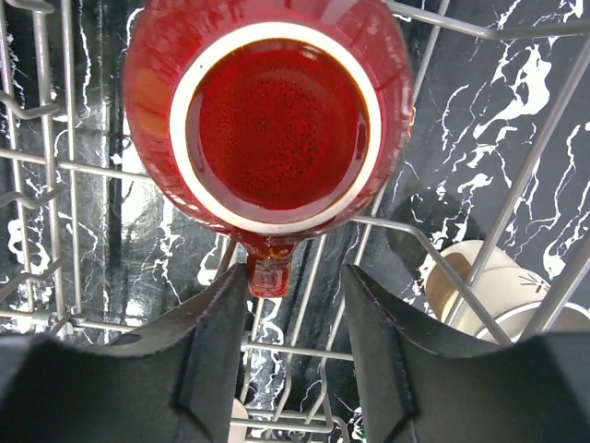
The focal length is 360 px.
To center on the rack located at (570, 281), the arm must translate right.
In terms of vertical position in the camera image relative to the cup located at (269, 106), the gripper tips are further down.
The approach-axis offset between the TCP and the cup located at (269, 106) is 7 mm.
